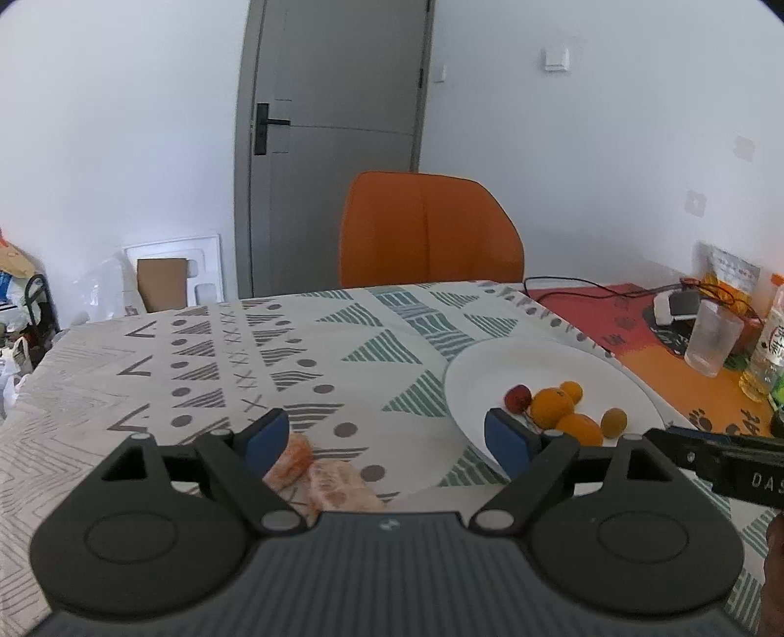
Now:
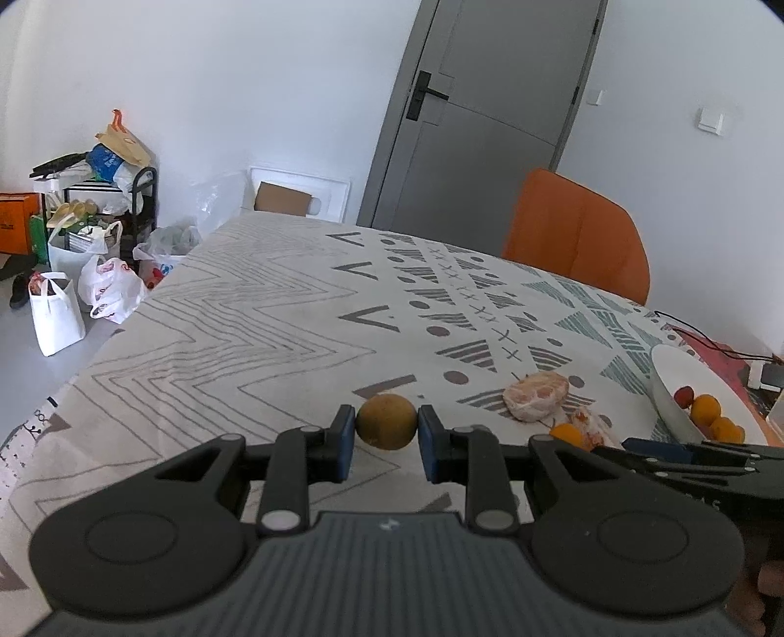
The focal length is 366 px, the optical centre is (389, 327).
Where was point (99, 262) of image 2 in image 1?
[16, 382]
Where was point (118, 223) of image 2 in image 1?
[21, 339]
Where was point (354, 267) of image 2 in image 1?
[135, 367]
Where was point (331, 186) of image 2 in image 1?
[202, 243]
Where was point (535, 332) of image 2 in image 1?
[301, 385]
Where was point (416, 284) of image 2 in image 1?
[188, 367]
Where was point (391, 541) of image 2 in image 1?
on the gripper
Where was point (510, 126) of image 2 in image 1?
[360, 129]
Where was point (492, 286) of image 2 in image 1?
[274, 339]
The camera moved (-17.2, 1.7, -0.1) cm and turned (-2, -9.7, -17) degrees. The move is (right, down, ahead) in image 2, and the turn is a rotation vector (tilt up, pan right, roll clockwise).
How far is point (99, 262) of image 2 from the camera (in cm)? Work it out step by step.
In image 1: (16, 382)
Lens distortion: too large to triangulate
Estimated depth ≈ 102.7 cm
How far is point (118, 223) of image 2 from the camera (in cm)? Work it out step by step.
In image 1: (21, 339)
Lens distortion: too large to triangulate
Estimated depth ≈ 112.1 cm
